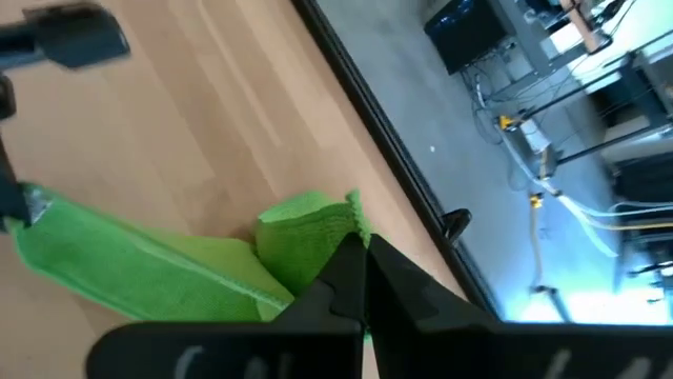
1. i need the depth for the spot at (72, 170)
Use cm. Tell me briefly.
That's 27 centimeters.
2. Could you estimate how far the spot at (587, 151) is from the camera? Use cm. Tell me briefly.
Depth: 301 centimeters.
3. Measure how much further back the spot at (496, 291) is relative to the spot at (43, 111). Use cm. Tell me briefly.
183 centimeters farther.
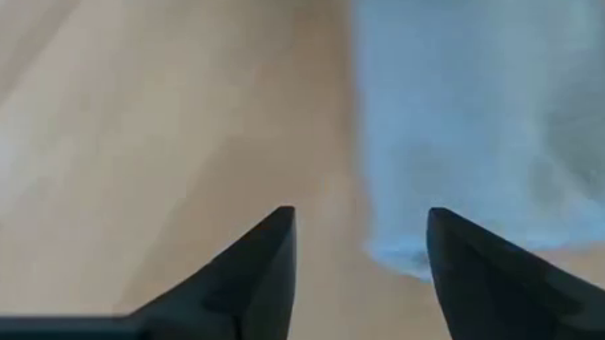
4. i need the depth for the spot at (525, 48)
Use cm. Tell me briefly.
That's 19 centimeters.
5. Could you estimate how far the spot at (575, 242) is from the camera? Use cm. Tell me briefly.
Depth: 17 centimeters.
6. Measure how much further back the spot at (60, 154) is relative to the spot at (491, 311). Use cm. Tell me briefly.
11 centimeters farther.
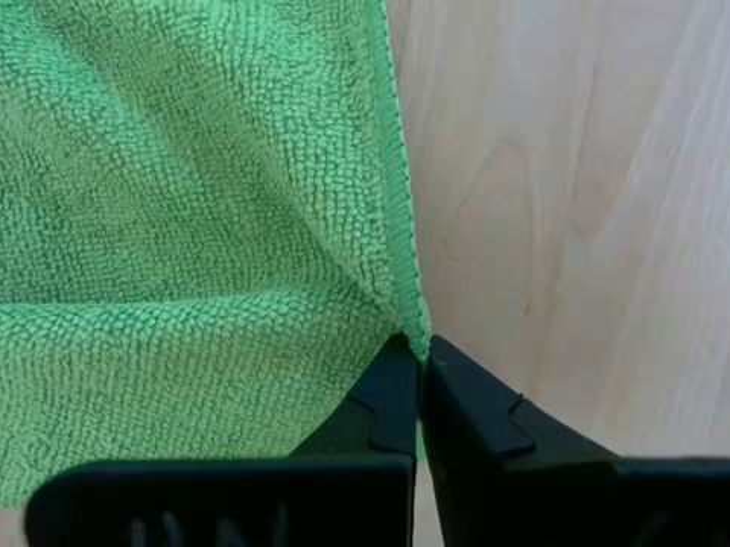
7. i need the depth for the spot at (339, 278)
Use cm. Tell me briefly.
That's 12 centimeters.
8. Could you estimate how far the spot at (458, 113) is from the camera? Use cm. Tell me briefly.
Depth: 12 centimeters.
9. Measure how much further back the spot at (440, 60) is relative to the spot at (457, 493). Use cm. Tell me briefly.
5 centimeters farther.
